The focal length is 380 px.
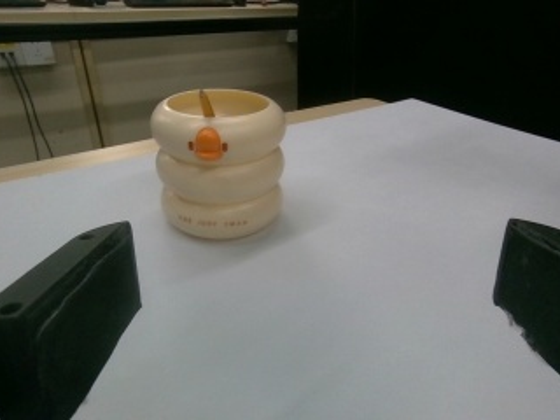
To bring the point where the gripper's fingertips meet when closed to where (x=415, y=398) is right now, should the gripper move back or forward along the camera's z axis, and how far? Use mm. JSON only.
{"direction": "forward", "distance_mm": 79}

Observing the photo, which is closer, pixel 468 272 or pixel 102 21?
pixel 468 272

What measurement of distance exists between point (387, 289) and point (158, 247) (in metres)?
0.173

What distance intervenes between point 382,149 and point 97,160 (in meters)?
0.358

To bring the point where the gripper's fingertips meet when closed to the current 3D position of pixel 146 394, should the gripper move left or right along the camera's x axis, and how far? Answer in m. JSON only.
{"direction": "left", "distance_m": 0.077}

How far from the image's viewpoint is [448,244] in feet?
1.018

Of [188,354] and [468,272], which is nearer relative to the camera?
[188,354]

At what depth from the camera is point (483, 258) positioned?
295 mm

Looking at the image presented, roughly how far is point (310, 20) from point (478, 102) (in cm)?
65.4

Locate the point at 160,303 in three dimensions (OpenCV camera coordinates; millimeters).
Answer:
(-77, 60, 243)

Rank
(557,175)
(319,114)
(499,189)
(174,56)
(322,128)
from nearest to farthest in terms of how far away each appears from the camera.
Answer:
(499,189)
(557,175)
(322,128)
(319,114)
(174,56)

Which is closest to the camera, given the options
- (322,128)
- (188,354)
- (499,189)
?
(188,354)

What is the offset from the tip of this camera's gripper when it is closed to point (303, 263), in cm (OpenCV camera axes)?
(0.8, 3.2, 17.0)

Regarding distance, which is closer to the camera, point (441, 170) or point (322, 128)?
point (441, 170)

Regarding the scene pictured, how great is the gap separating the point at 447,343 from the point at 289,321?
3.71 inches

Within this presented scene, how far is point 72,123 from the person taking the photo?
1363 mm

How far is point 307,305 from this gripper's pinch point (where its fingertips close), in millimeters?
144

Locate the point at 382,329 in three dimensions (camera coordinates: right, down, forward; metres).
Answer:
(0.062, 0.073, 0.231)

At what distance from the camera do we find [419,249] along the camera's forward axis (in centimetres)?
30.3

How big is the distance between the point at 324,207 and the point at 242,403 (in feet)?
0.666

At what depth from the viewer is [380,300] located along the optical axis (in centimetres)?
25.3

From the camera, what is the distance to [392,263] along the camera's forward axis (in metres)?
0.287

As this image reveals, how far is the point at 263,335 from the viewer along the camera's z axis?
0.225m

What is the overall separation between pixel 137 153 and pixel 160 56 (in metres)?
1.149

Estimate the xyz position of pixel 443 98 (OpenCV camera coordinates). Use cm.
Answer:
(52.2, -35.5, 121.1)

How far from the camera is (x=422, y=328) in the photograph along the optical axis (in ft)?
0.766

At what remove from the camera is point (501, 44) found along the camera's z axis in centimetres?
100.6
